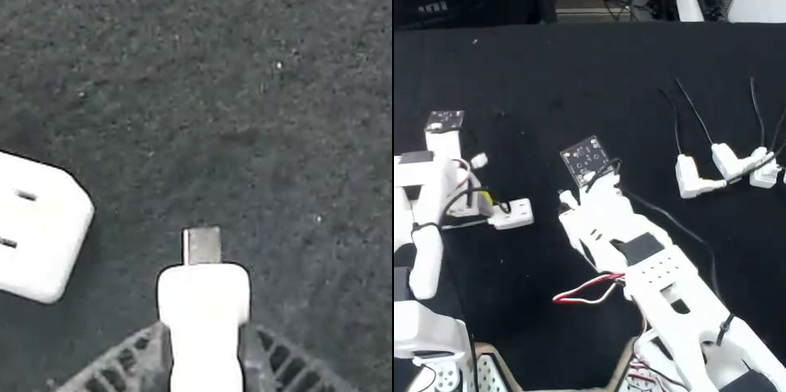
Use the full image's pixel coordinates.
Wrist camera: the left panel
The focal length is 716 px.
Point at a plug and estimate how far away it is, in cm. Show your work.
Pixel: (206, 367)
Endpoints: (169, 384), (244, 384)
Span in pixels = 244 - 169 = 75 px
Real span ~ 1.2 cm
Depth = focal length * real span / span in pixels = 716 * 1.2 / 75 = 11.5 cm
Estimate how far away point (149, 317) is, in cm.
18.3
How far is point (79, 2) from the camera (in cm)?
20.6
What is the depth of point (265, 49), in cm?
20.2
